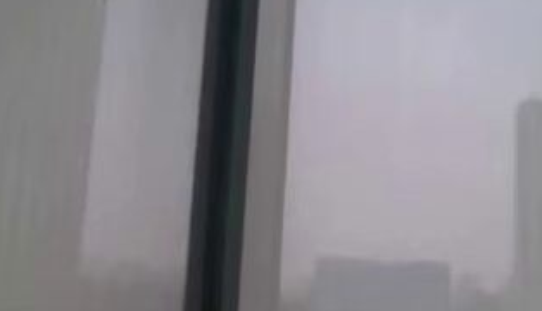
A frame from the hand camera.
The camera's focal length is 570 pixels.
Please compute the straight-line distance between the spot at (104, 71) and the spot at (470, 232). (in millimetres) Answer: 715 mm
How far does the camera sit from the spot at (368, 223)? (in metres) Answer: 0.942 m
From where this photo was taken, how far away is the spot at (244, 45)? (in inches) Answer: 40.5 in
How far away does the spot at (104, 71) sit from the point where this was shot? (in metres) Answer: 1.091 m
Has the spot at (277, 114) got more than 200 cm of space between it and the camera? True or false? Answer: False
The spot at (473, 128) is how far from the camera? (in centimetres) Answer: 93.0 cm
